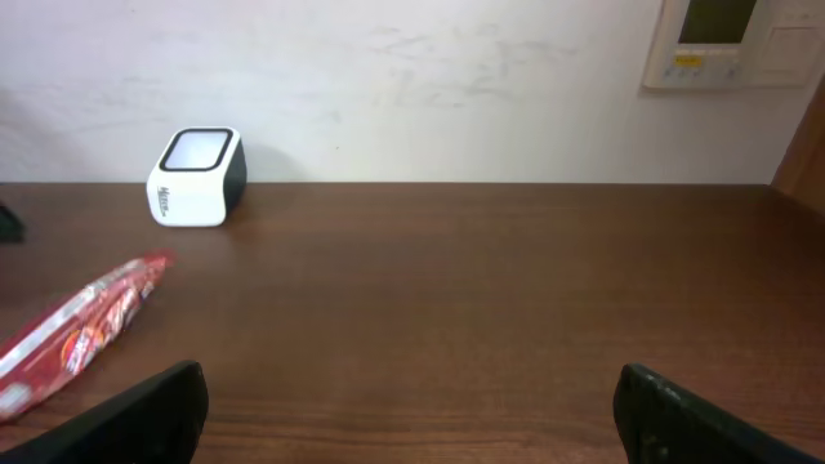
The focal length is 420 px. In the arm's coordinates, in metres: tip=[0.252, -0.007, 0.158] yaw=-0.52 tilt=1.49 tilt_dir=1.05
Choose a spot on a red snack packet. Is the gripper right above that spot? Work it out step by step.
Red snack packet: pixel (49, 349)
Spot straight below the gripper: below the picture
Error right in the picture ≈ -0.254 m
Error up in the picture ≈ 0.148 m
Picture right, in the arm's axes = (cos(yaw), sin(yaw)) = (cos(-0.52), sin(-0.52)) = (0.868, -0.497)
Picture up, in the arm's axes = (-sin(yaw), cos(yaw)) = (0.497, 0.868)
Move = error right × picture right + error up × picture up = -0.254 × (0.868, -0.497) + 0.148 × (0.497, 0.868) = (-0.147, 0.255) m
Goal = tip + move = (0.252, -0.007) + (-0.147, 0.255) = (0.105, 0.248) m
Length of the move = √((-0.147)² + 0.255²) = 0.294 m
Lined up (within 0.02 m)? 0.294 ≥ 0.02, so no
